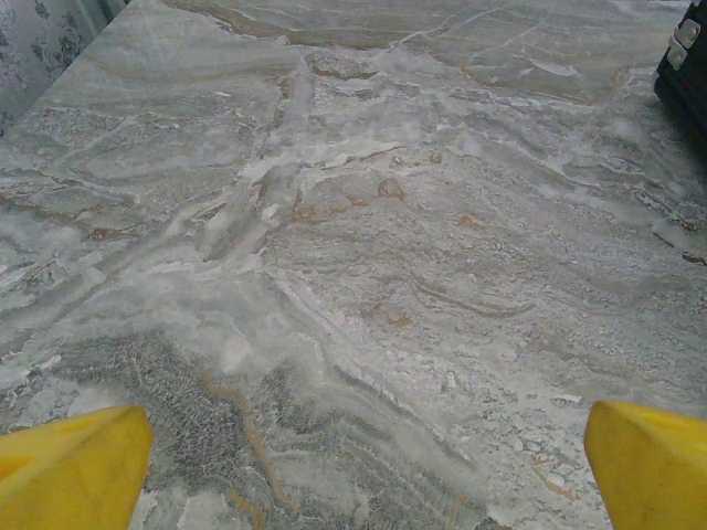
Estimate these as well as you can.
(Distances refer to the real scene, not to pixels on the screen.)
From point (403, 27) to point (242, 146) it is 0.18 m.
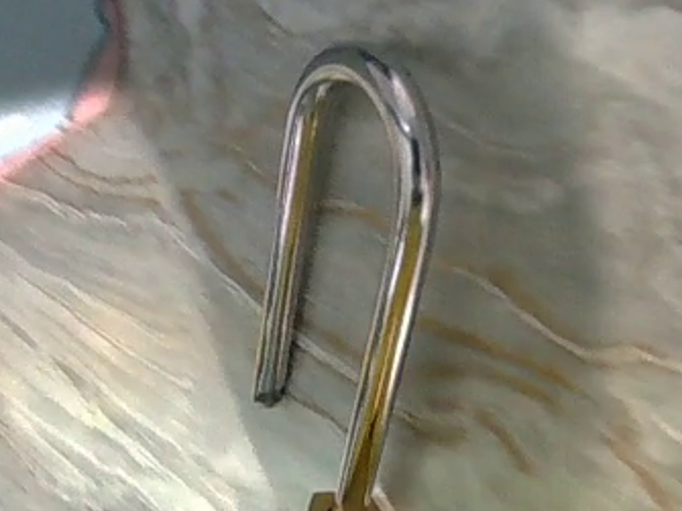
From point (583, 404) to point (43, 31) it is 0.08 m.
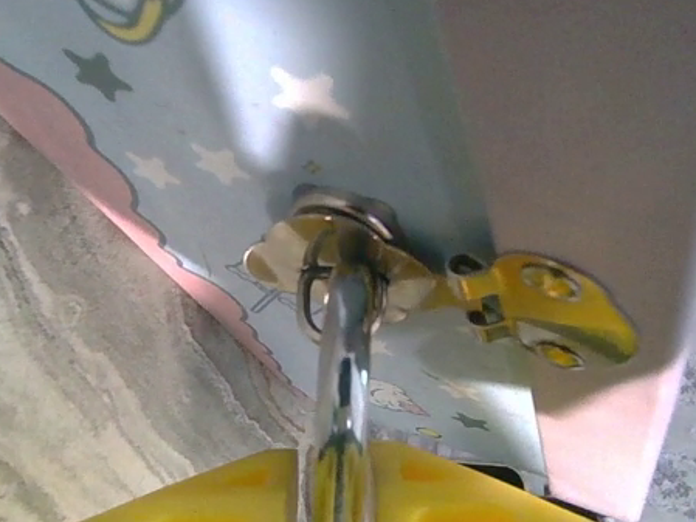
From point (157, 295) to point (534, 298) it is 0.07 m.
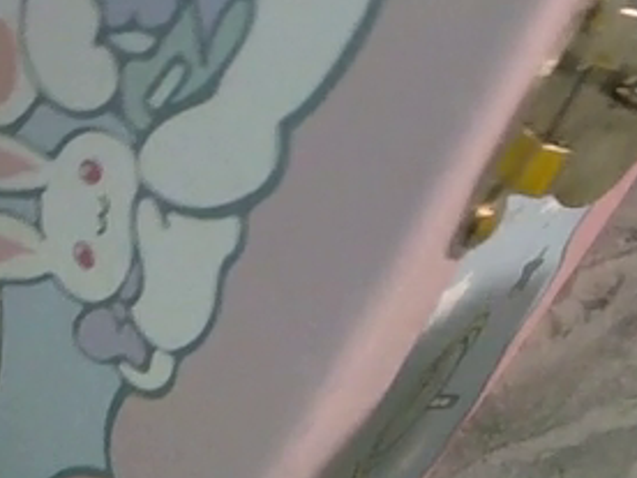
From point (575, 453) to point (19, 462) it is 0.08 m.
